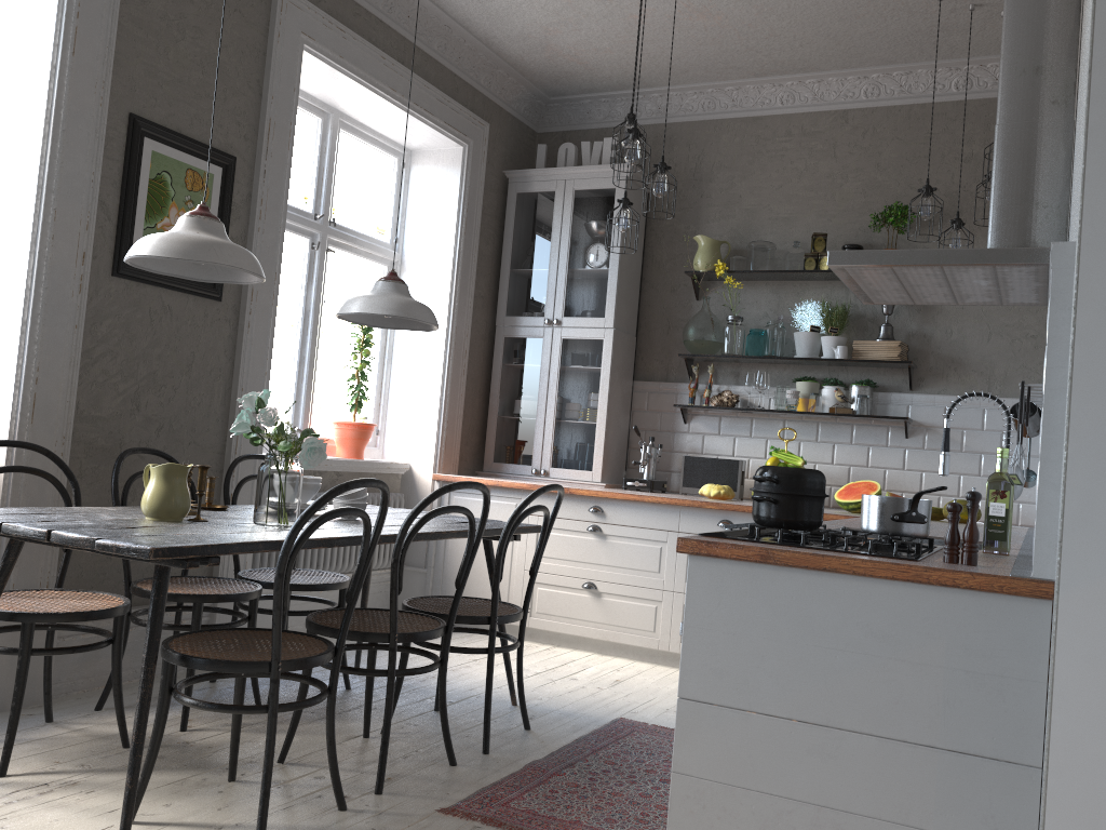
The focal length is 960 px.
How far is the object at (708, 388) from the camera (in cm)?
561.1
